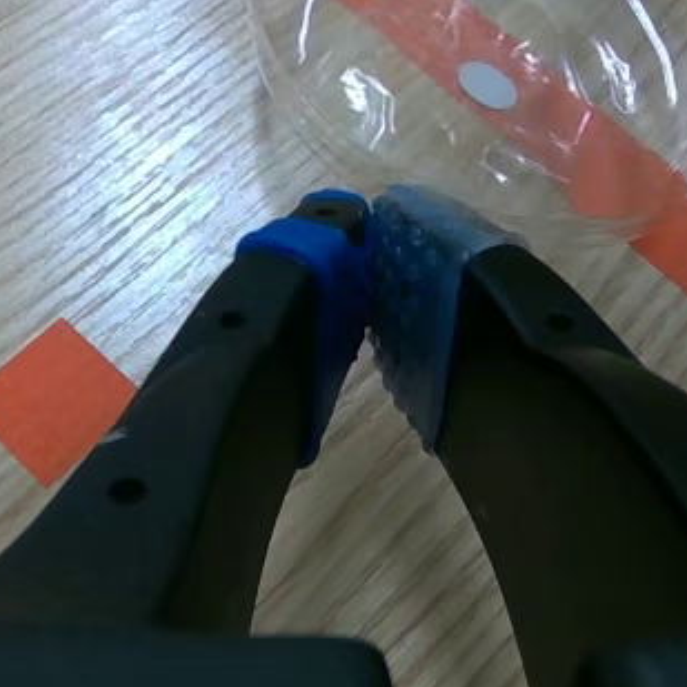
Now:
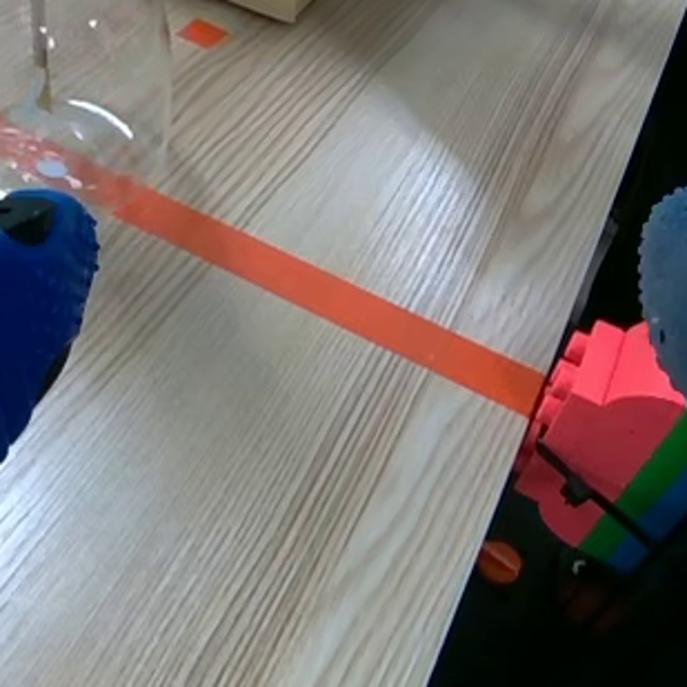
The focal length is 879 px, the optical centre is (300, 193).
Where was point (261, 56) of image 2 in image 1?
out of view
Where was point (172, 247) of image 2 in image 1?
out of view
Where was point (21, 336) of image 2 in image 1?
on the gripper
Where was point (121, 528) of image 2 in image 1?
out of view
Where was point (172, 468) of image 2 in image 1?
out of view
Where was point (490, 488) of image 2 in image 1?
out of view
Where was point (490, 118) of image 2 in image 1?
out of view
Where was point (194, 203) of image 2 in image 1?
out of view
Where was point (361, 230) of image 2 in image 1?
out of view
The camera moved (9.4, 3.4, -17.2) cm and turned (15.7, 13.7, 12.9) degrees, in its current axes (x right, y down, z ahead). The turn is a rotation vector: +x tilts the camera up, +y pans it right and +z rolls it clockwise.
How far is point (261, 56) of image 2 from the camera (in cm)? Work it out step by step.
Same point in image 1: out of view, so can't triangulate
Depth ≈ 42.0 cm
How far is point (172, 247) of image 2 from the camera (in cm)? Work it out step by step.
Same point in image 1: out of view, so can't triangulate
Depth ≈ 32.5 cm
